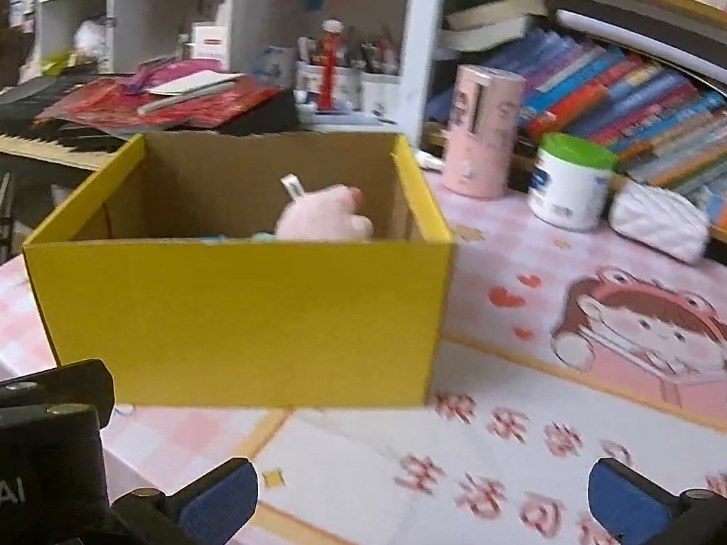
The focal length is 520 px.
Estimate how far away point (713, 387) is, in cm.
39.4
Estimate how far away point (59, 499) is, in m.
0.061
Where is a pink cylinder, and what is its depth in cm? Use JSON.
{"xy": [484, 131], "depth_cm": 58.5}
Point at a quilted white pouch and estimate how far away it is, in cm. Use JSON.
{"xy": [663, 221], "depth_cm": 56.5}
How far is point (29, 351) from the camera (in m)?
0.313
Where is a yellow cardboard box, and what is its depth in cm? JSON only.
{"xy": [239, 317], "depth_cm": 26.8}
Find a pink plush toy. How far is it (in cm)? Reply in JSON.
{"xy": [325, 214], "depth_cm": 37.8}
